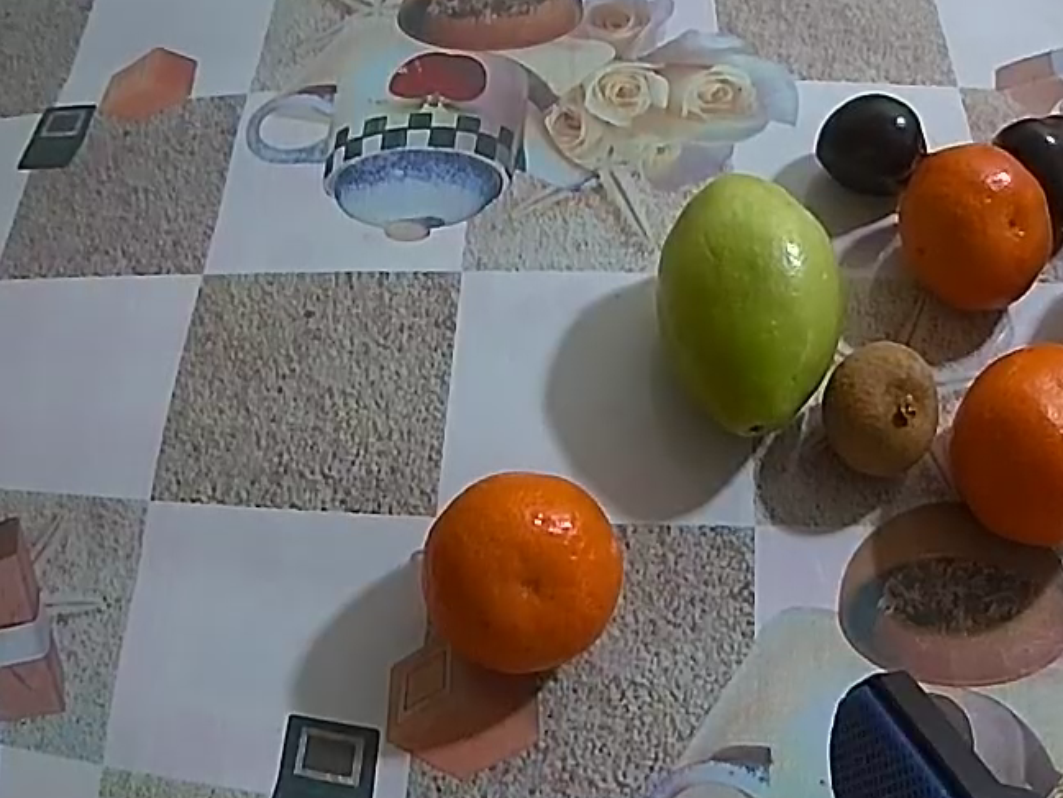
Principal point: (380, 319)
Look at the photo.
**Where in 3D space is the kiwi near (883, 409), relative to the camera? Use the camera axes x right, y down, z forward and give the answer in cm.**
(9.1, 0.6, 17.6)

